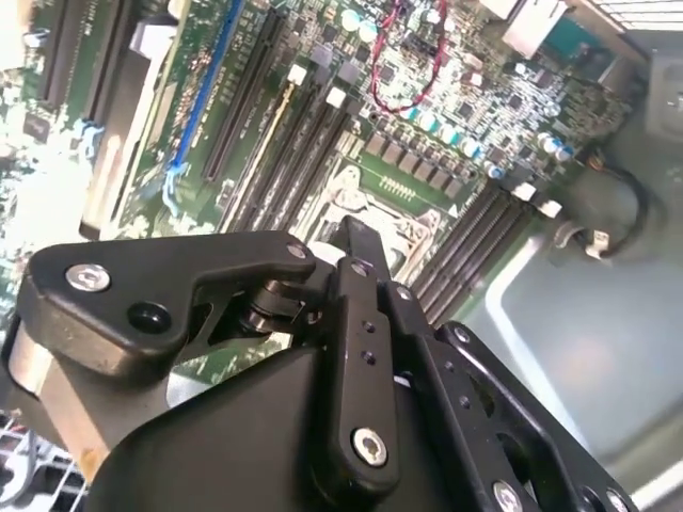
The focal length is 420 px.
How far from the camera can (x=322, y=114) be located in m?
0.217

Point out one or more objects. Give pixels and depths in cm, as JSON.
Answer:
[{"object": "socket", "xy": [344, 192], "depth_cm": 23.7}]

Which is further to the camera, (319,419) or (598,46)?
(598,46)

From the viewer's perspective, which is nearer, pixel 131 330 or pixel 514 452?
pixel 131 330

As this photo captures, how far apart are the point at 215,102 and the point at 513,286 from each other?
0.672 feet

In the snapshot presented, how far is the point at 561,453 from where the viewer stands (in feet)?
0.286

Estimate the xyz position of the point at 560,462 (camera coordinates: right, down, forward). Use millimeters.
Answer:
(45, 42, 85)

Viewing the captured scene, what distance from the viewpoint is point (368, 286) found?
109mm

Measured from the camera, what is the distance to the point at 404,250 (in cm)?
25.2

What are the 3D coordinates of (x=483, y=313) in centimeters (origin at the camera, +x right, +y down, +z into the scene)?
(9.3, 3.8, 27.4)

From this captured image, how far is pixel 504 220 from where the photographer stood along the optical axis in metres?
0.250

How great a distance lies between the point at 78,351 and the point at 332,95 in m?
0.166

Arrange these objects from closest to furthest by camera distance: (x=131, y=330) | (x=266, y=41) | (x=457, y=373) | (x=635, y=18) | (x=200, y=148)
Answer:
(x=131, y=330), (x=457, y=373), (x=635, y=18), (x=266, y=41), (x=200, y=148)

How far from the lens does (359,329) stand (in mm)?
88

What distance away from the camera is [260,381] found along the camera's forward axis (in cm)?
7.4

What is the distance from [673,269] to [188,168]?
0.771 feet

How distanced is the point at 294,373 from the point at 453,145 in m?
0.185

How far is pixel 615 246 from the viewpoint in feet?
0.672
